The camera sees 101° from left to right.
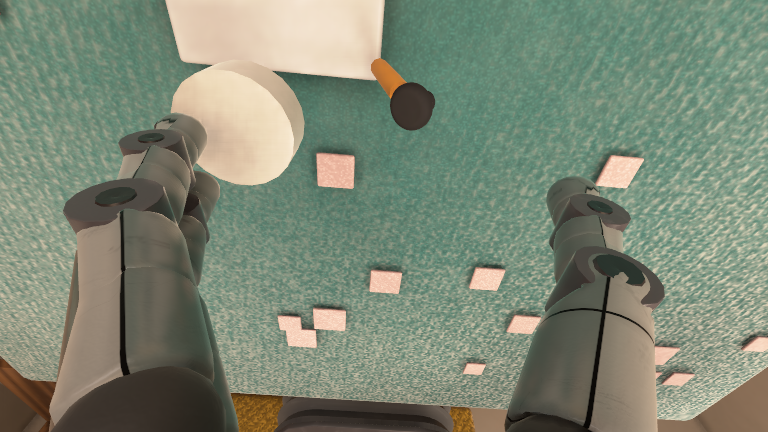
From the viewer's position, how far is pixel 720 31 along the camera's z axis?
19.3 cm

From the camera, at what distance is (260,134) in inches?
5.46

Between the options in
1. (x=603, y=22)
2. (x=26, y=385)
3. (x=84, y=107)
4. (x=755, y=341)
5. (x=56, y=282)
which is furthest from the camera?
(x=26, y=385)

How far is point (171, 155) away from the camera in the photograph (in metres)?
0.090

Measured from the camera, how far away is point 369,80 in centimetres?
21.3

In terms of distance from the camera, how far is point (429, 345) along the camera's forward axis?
1.268 feet

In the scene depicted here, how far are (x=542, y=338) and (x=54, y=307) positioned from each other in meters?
0.503

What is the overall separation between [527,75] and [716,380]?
0.505 m

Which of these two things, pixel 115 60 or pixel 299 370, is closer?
pixel 115 60

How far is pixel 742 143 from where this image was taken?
0.233 metres

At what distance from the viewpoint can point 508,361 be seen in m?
0.403

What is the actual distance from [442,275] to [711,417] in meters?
2.556

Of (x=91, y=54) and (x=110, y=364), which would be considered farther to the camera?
(x=91, y=54)

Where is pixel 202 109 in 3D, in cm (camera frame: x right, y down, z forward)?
(-7.5, -4.4, 13.3)

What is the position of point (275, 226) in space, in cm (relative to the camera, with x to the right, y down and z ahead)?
(-9.7, 0.9, 28.6)

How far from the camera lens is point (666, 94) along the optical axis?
214 millimetres

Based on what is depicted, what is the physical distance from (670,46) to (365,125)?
7.76 inches

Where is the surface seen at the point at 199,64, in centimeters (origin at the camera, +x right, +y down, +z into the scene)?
(-12.1, -9.9, 20.9)

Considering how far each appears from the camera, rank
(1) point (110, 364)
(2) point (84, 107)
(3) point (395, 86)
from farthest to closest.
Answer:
(2) point (84, 107) > (3) point (395, 86) > (1) point (110, 364)

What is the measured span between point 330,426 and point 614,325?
0.522 metres

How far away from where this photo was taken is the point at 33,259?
316mm

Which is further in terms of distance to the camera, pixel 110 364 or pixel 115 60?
pixel 115 60

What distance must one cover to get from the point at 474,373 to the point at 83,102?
0.469 m
